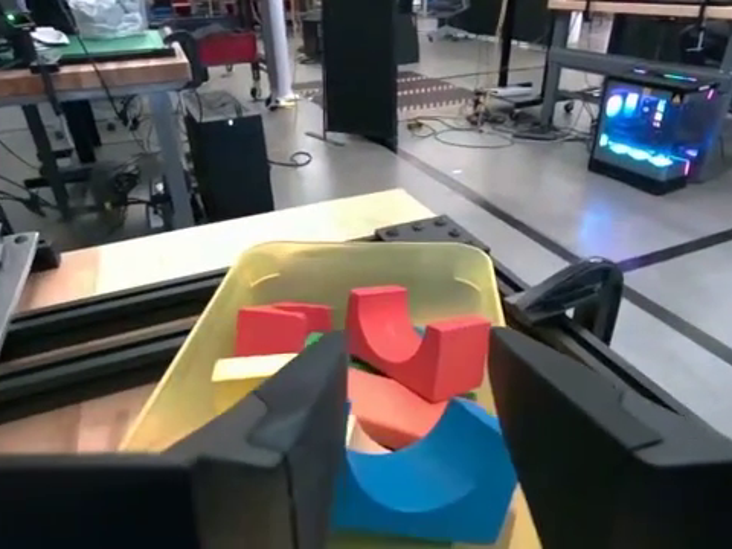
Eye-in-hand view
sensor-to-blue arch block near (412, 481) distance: 5.1 in.
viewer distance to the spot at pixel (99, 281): 14.4 in.
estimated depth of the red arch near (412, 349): 8.0 in.
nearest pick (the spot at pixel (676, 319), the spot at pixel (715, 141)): The spot at pixel (676, 319).
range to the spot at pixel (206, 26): 141.0 in.
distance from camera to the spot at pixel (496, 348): 4.0 in.
